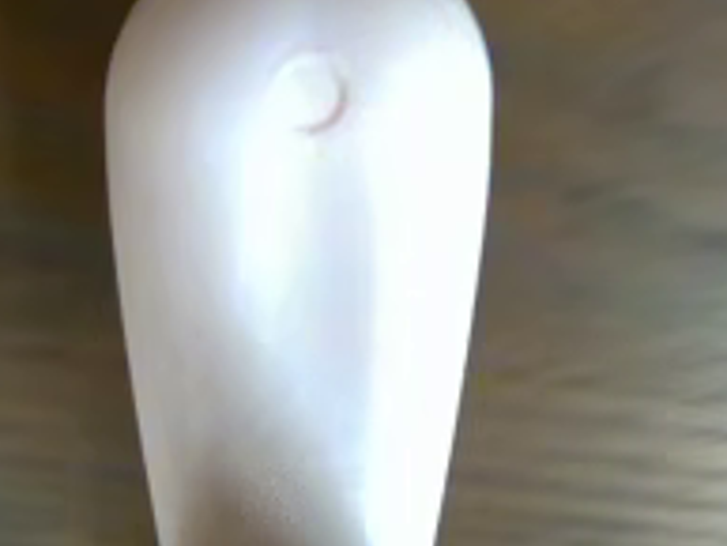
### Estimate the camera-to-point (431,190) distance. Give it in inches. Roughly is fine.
3 inches.

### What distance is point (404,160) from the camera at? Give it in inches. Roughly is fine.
3 inches.

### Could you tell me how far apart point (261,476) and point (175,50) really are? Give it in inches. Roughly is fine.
1 inch.

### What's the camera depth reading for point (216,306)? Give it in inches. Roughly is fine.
3 inches.

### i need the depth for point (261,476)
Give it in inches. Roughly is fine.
3 inches.

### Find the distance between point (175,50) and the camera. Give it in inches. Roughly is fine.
3 inches.

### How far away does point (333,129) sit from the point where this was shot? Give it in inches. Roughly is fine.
3 inches.

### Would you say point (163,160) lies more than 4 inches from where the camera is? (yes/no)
No.

